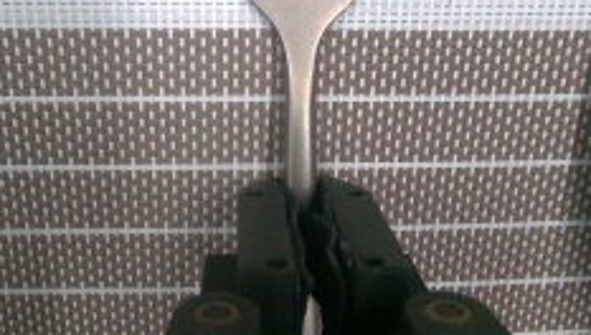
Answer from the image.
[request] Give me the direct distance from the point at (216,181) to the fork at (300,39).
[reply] 3.1 cm.
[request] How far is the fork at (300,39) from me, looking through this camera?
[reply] 9.8 cm.
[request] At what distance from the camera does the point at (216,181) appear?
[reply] 10.6 cm.
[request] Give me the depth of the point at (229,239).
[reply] 11.0 cm.
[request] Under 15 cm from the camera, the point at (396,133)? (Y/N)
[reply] Y.
